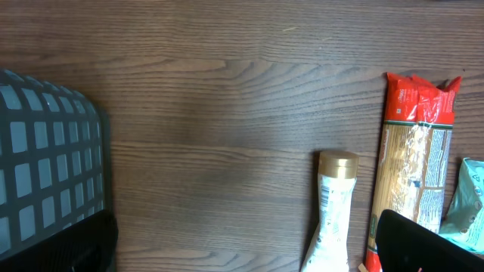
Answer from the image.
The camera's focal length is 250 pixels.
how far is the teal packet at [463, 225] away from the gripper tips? 0.380 m
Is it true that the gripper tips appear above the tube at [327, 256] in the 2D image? yes
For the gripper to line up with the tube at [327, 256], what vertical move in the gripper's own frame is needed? 0.212 m down
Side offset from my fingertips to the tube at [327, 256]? 0.111 m right
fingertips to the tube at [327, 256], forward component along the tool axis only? 0.149 m
